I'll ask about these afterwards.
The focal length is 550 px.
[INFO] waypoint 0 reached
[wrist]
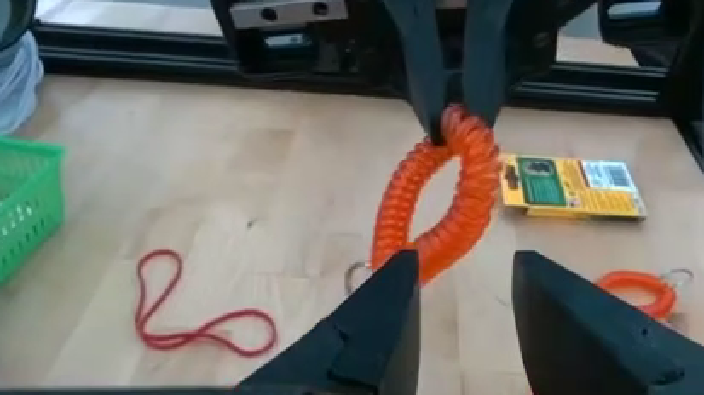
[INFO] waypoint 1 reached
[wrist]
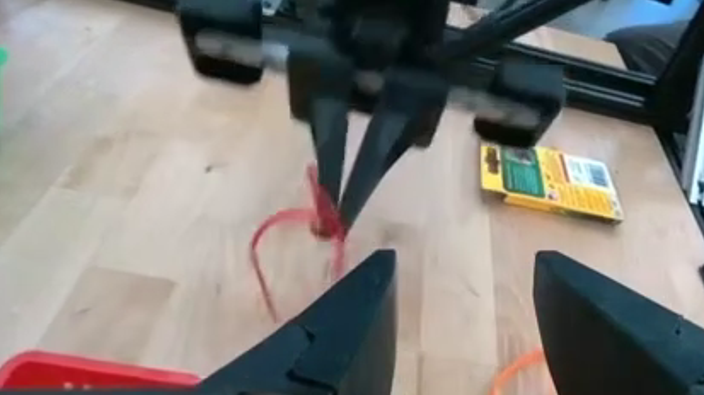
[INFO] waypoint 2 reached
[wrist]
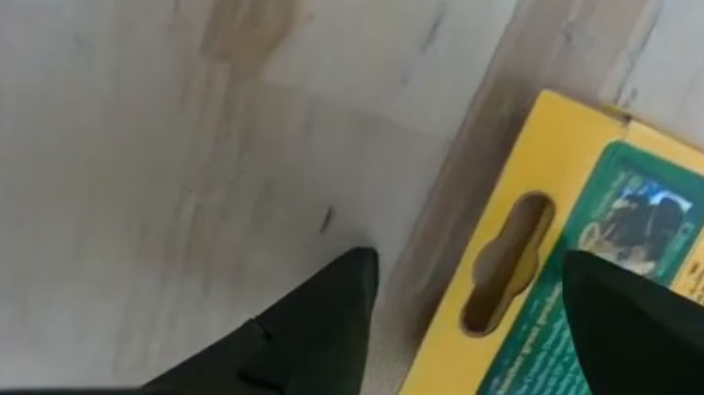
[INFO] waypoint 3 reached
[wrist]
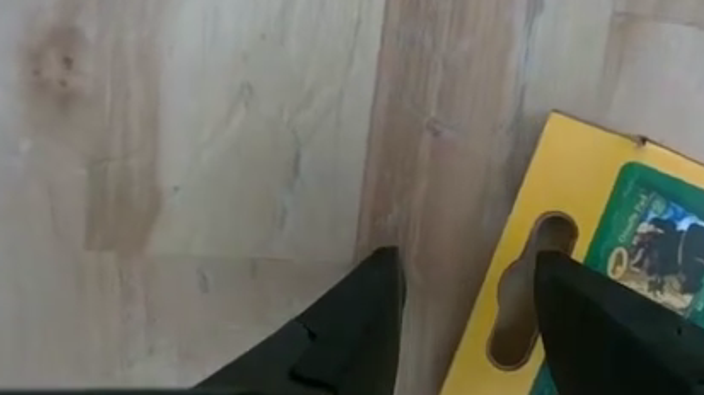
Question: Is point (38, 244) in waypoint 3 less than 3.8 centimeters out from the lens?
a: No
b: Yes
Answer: a

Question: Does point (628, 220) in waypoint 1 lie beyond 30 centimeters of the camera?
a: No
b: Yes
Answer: b

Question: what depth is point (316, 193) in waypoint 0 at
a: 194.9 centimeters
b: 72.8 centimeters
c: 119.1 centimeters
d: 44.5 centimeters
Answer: d

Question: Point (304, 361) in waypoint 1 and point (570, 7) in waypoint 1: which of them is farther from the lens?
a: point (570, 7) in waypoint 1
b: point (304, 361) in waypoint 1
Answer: a

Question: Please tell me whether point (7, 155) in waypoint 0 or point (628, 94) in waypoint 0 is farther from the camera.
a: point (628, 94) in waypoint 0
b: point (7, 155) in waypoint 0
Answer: a

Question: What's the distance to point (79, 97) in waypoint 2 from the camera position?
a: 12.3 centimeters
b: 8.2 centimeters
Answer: b

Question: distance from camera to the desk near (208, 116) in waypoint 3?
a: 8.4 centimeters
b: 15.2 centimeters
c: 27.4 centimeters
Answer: a

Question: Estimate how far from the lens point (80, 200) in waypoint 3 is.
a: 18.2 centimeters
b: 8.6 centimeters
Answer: b

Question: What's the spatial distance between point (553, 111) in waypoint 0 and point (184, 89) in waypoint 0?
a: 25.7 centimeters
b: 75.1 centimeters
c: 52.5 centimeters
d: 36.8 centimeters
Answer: d

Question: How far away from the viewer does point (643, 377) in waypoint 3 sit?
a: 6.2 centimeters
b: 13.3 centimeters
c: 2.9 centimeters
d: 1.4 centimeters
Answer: a

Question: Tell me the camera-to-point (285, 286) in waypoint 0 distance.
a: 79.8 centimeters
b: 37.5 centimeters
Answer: b

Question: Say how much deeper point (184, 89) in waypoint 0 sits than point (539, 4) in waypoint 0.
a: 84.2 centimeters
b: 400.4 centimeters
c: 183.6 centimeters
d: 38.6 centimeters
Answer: d

